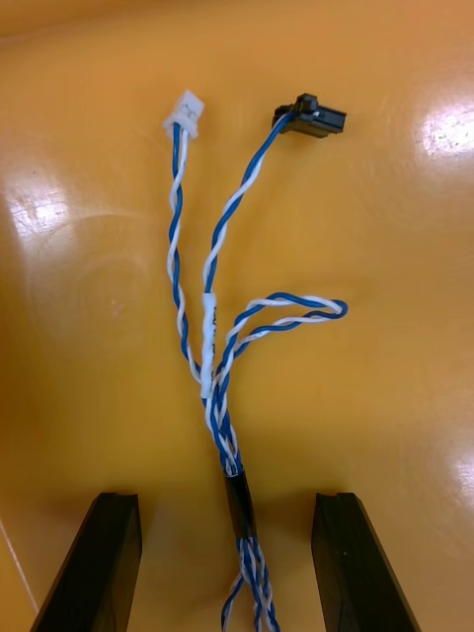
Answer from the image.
[request] Would the spot at (414,496) be more than 4 cm from the camera in this shot?
A. Yes B. No
[reply] A
[request] how far away is the spot at (157,73) from the camera in this shot
A. 7.6 cm B. 11.7 cm
[reply] A
[request] What depth would a depth sensor at the camera report for the spot at (347,344)?
A. 8.8 cm B. 4.2 cm C. 18.5 cm
[reply] A
